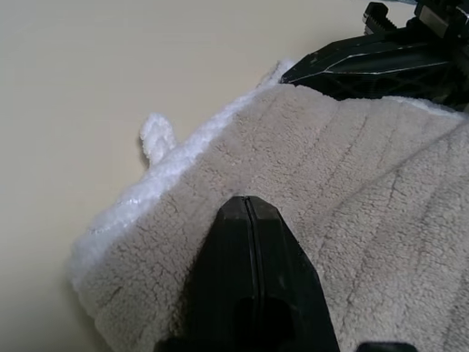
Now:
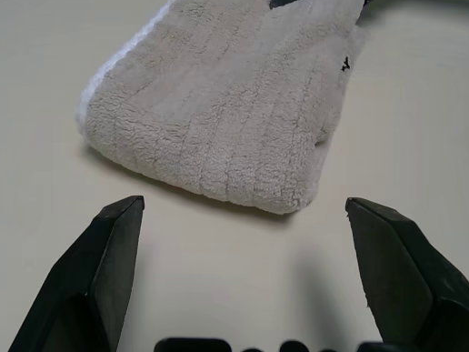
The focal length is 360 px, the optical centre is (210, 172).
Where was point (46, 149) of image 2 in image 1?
[2, 245]
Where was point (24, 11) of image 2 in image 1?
out of view
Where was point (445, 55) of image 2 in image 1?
out of view
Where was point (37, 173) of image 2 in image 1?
out of view
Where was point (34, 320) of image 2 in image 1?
on the gripper
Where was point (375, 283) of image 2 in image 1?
on the gripper
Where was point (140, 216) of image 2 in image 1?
on the gripper
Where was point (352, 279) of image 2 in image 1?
out of view
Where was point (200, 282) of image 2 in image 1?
out of view
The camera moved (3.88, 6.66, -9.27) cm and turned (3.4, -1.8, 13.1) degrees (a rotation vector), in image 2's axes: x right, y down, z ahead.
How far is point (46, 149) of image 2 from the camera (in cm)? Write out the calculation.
In image 1: (2, 245)
Lens distortion: small
With the camera's turn undone = (2, 245) rotated by (-3.4, 1.8, -13.1) degrees = (37, 310)
Shift in y = 310 − 149 = 161 px
Pixels from centre = 310 − 172 = 138 px
Depth = (focal length × move down − pixels from centre × move ahead) ÷ shift = (360 × 6.66 − 138 × (-9.27)) ÷ 161 = (2397.6 − (-1279.26)) ÷ 161 = 3676.86 ÷ 161 = 22.8 cm
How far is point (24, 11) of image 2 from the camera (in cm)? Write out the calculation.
In image 1: out of view, so can't triangulate
Depth by eye ≈ 38.4 cm
